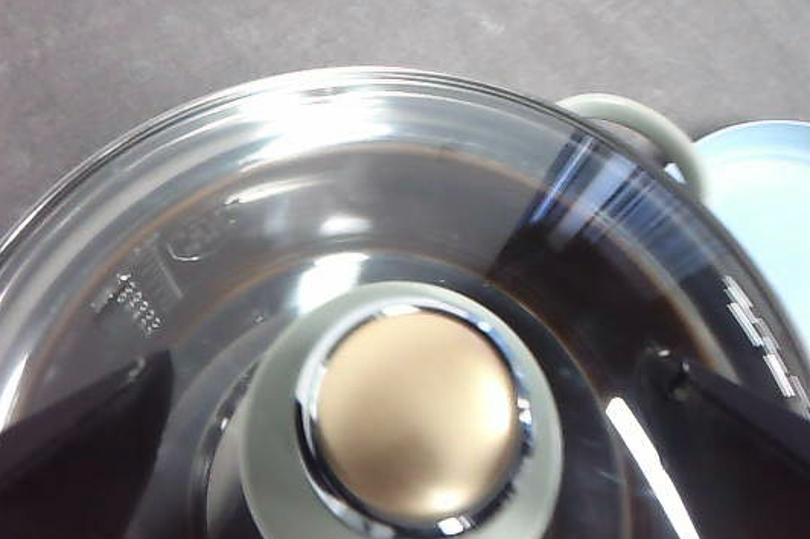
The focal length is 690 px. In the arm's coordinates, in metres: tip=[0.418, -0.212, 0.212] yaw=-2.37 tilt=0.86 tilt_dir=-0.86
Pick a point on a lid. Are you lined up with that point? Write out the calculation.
Lid: at (551, 259)
Spot straight below the gripper: (406, 375)
Error right in the picture ≈ 0.056 m
Error up in the picture ≈ 0.067 m
Picture right, in the arm's axes = (cos(yaw), sin(yaw)) = (cos(-2.37), sin(-2.37)) = (-0.717, -0.697)
Picture up, in the arm's axes = (-sin(yaw), cos(yaw)) = (0.697, -0.717)
Move = error right · picture right + error up · picture up = 0.056 · (-0.717, -0.697) + 0.067 · (0.697, -0.717) = (0.007, -0.087) m
New position = tip + move = (0.418, -0.212) + (0.007, -0.087) = (0.425, -0.299) m
Length of the move = √(0.007² + (-0.087)²) = 0.087 m
Lined up (within 0.02 m)? 0.087 ≥ 0.02, so no
